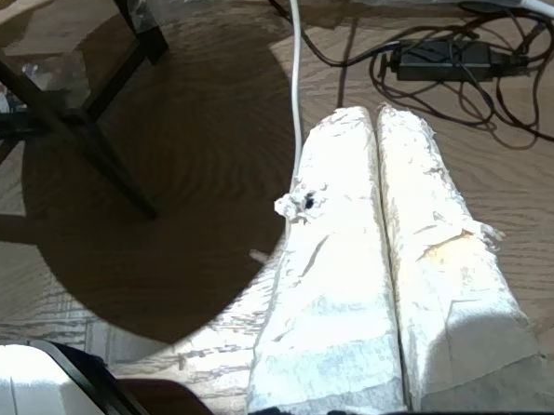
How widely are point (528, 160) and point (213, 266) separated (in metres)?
0.443

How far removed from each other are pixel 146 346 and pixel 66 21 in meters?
0.540

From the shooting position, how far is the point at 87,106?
2.804 feet

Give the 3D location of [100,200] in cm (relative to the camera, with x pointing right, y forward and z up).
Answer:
(-24.8, 85.9, 1.2)

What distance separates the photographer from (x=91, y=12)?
971 millimetres

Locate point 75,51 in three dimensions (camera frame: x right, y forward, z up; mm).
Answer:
(-314, 938, 245)

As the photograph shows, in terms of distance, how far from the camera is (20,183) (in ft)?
2.912

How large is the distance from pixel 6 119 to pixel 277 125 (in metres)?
0.378

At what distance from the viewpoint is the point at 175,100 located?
0.905 metres

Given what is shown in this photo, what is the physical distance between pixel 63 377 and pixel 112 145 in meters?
0.472

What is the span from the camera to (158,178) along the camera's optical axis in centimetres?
85.8

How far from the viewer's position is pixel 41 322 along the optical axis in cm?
81.4

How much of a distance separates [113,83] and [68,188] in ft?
0.533

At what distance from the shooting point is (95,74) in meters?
0.911

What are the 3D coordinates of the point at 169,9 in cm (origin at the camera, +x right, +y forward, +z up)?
(-15.6, 85.5, 28.6)

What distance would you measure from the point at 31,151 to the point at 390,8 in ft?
1.912

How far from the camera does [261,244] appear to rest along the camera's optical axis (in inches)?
31.67

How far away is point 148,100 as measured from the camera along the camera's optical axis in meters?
0.911
